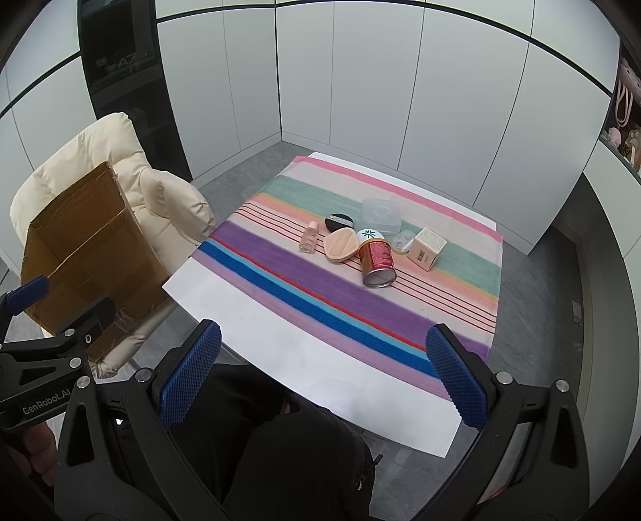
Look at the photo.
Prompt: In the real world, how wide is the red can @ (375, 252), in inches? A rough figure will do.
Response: 2

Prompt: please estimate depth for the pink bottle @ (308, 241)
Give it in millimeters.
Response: 456

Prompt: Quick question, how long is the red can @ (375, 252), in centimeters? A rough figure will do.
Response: 8

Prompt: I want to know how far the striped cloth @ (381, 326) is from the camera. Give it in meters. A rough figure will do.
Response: 0.36

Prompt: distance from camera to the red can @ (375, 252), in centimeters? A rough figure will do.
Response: 38

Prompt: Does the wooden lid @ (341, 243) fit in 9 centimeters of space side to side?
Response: Yes

